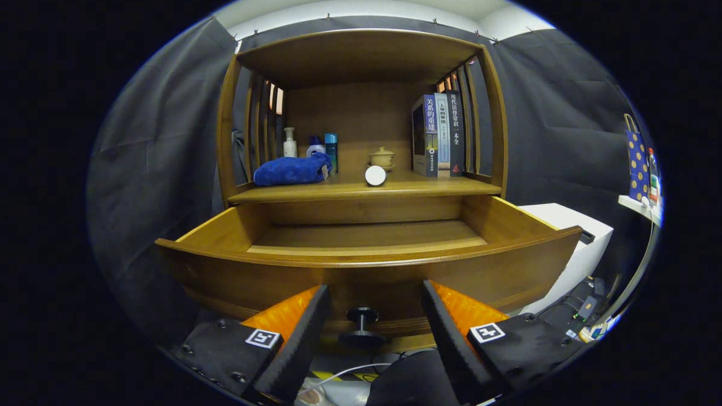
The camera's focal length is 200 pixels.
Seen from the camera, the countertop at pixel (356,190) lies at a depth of 35.1 cm.
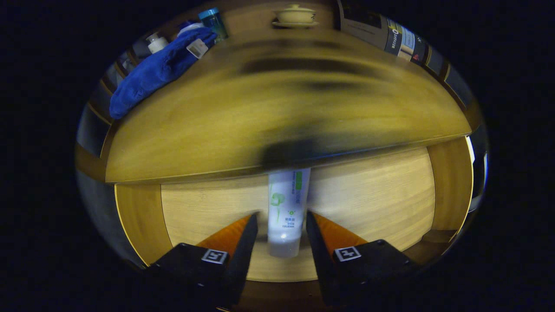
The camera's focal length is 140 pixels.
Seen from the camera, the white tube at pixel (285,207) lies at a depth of 12.6 cm.
